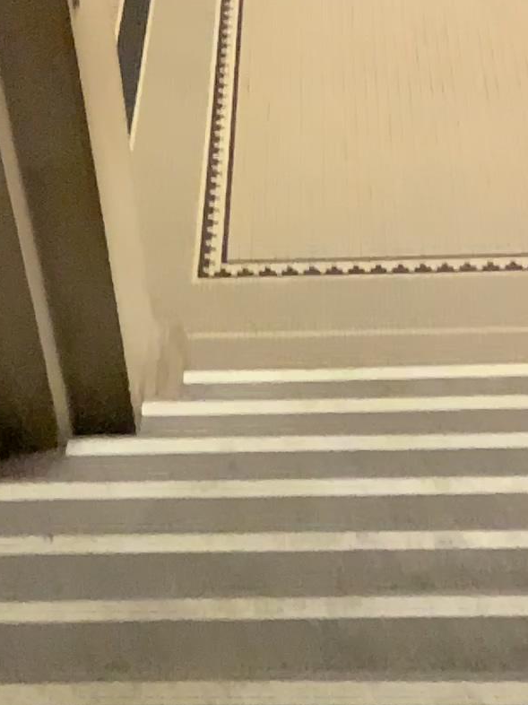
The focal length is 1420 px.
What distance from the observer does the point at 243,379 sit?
4404mm

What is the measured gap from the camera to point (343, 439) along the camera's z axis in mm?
3818

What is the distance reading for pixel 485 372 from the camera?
14.5ft

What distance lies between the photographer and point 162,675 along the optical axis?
251 cm

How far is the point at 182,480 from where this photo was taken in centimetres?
351

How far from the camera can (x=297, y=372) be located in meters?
4.46

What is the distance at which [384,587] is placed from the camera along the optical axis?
2878 millimetres

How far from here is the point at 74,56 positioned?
3.41 m

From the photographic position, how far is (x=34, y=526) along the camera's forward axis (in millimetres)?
3217
